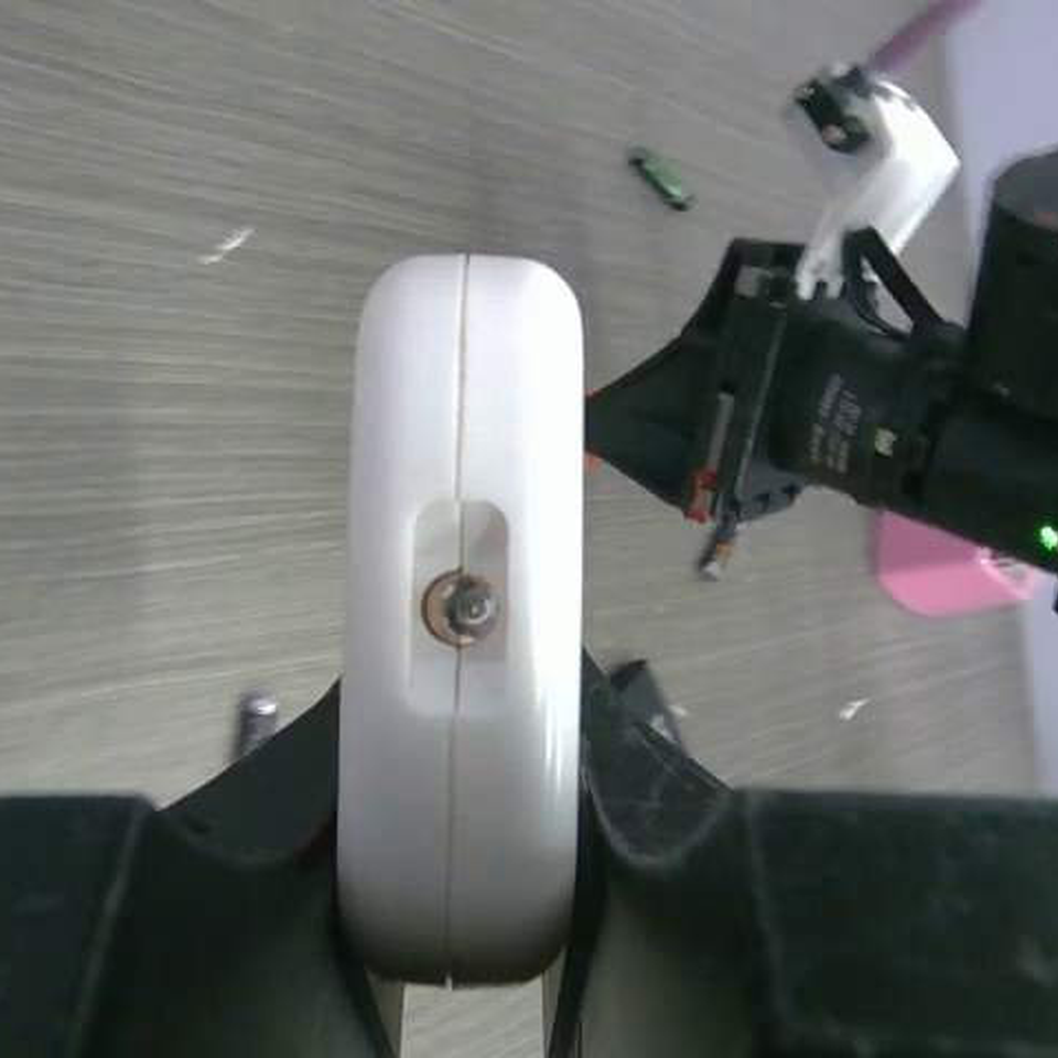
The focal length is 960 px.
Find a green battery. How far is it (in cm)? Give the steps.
Position in the image: (660, 175)
Opposite edges: (637, 150), (689, 207)
Span in the image = sqrt((689 - 637)**2 + (207 - 150)**2) = 77 px
Real span ~ 4.1 cm
Depth = focal length * real span / span in the image = 960 * 4.1 / 77 = 51.1 cm
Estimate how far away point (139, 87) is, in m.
0.323
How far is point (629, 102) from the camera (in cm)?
50.1
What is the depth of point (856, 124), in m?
0.298
